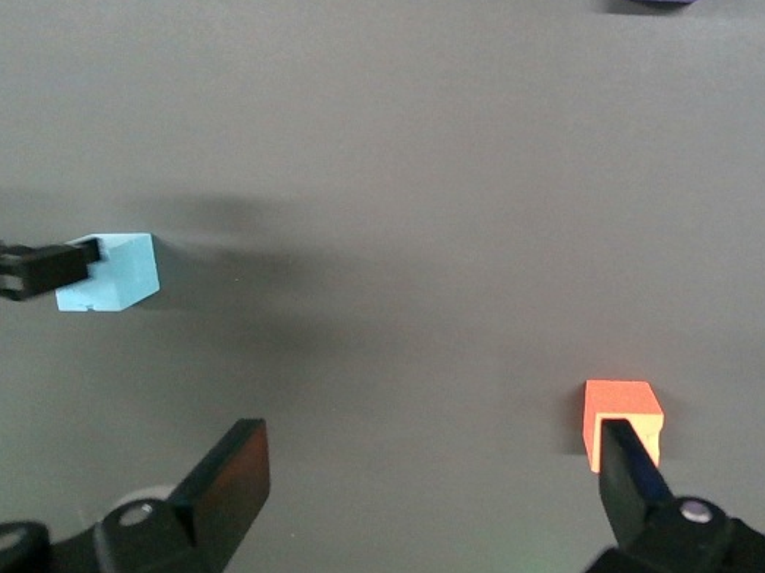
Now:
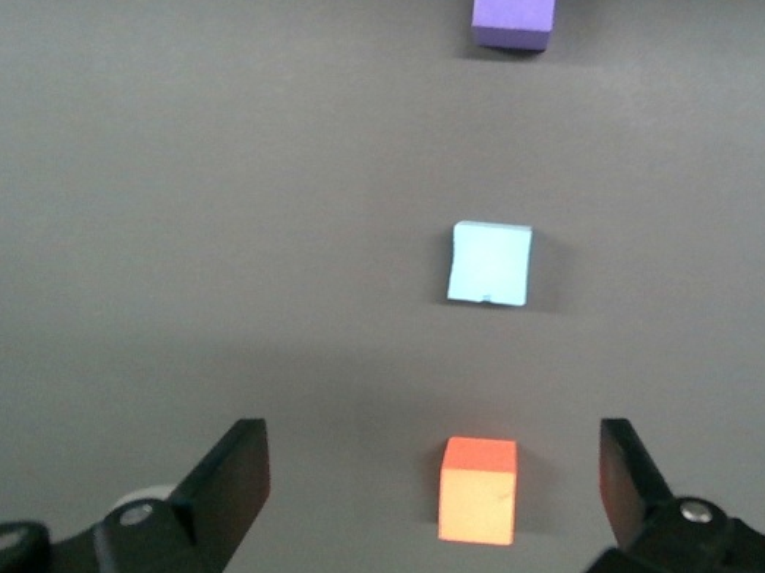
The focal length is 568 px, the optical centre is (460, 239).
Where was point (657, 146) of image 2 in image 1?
out of view
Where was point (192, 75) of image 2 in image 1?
[320, 39]
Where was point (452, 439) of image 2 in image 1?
[591, 382]
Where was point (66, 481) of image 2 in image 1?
[224, 433]
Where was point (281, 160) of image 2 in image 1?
[419, 124]
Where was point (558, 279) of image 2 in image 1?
[695, 232]
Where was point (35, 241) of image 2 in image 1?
[170, 215]
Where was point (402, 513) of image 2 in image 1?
[543, 447]
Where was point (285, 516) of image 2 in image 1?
[434, 454]
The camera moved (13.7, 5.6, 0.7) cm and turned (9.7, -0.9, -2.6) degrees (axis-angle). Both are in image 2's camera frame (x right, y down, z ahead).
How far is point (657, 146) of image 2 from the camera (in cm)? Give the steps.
In image 1: out of view, so can't triangulate
Estimated depth ≈ 49.2 cm
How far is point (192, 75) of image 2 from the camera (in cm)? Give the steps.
In image 1: (320, 39)
Lens distortion: small
Corrected for the turn = (320, 39) rotated by (-9.7, 0.9, 2.6) degrees = (342, 137)
Parallax in x = 342 − 192 = 150 px
Pixels from centre = 342 − 460 = -118 px
Depth = (focal length × move right − pixels from centre × move ahead) ÷ parallax = (568 × 13.7 − (-118) × 0.7) ÷ 150 = (7781.6 − (-82.6)) ÷ 150 = 7864.2 ÷ 150 = 52.4 cm
